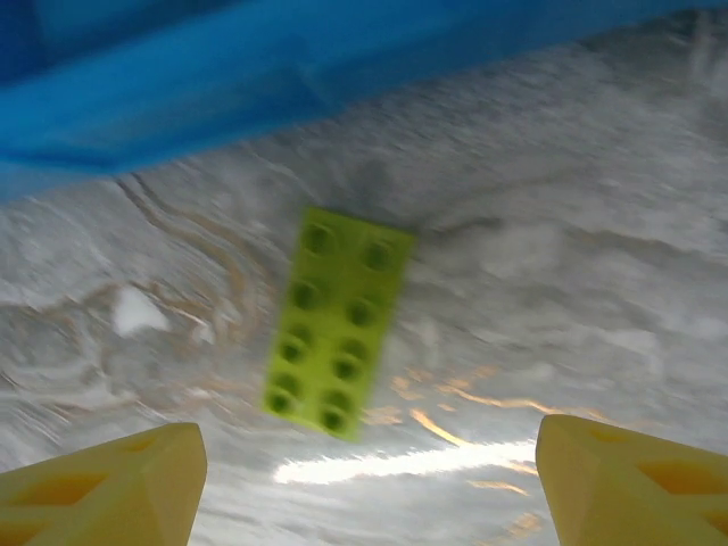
Query: will need to grip the green brick at pixel (x=349, y=262), how wide is it
Result: approx. 0.029 m
Query: Figure out the length of the green brick at pixel (x=349, y=262).
Result: approx. 0.062 m
Query: Can you estimate how far the bright blue plastic bin at pixel (x=117, y=85) is from the green brick at pixel (x=349, y=262)?
Result: approx. 0.066 m
